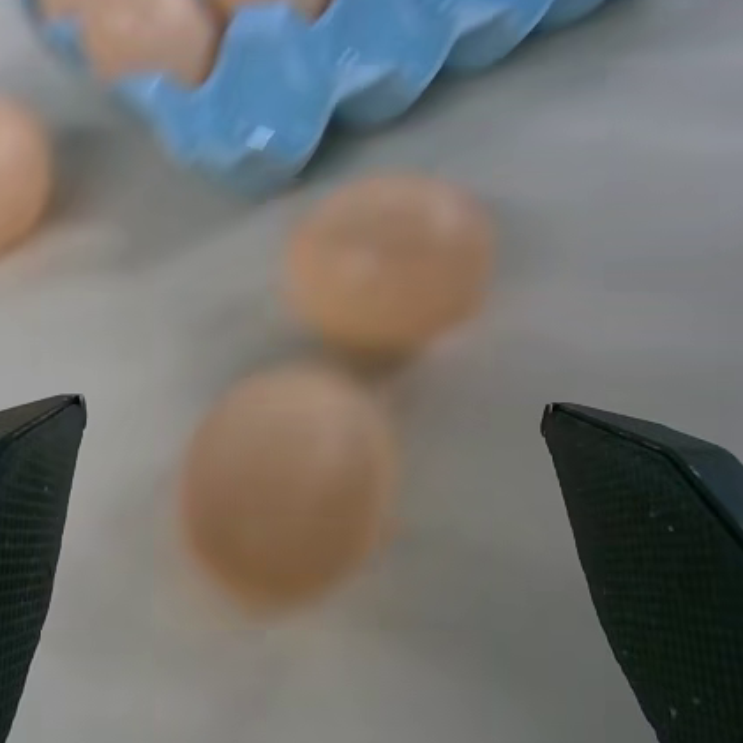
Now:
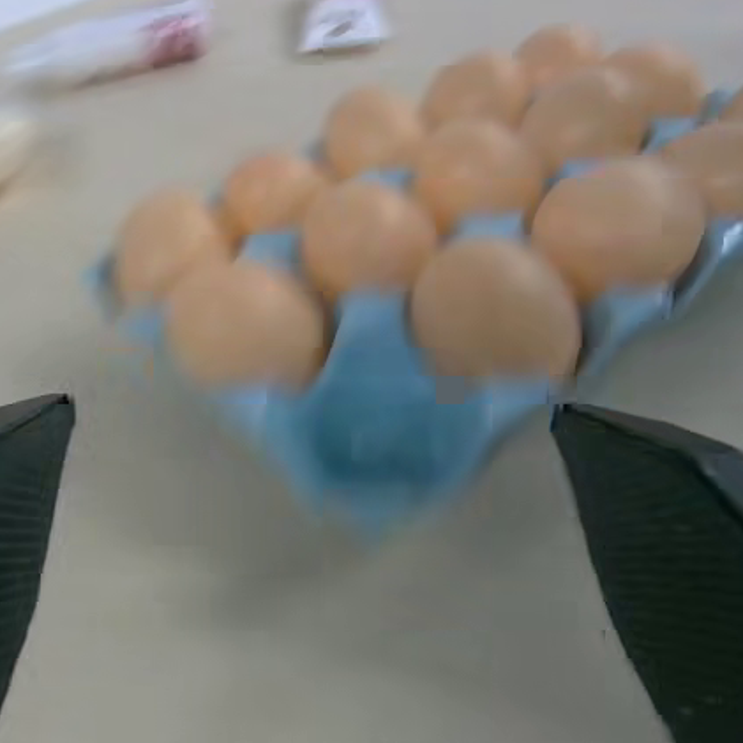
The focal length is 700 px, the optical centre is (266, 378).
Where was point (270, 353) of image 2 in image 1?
[174, 54]
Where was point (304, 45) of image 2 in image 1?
out of view
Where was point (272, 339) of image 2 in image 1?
[176, 41]
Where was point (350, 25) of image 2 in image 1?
out of view
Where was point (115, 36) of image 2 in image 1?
out of view
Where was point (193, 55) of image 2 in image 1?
out of view
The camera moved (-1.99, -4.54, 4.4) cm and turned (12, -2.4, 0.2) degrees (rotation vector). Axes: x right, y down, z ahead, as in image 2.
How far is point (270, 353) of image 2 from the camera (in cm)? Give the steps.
Match in image 1: (174, 54)
Lens distortion: small
Without the rotation = (174, 54) rotated by (-12, 2.4, -0.2) degrees = (208, 220)
Shift in y = 220 − 353 = -133 px
Pixels from centre = 220 − 378 = -158 px
Depth = (focal length × move down − pixels from centre × move ahead) ÷ shift = (700 × (-4.54) − (-158) × 4.4) ÷ (-133) = (-3178 − (-695.2)) ÷ (-133) = -2482.8 ÷ (-133) = 18.7 cm
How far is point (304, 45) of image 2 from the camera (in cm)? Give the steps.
Match in image 1: out of view, so can't triangulate
Depth by eye ≈ 45.4 cm
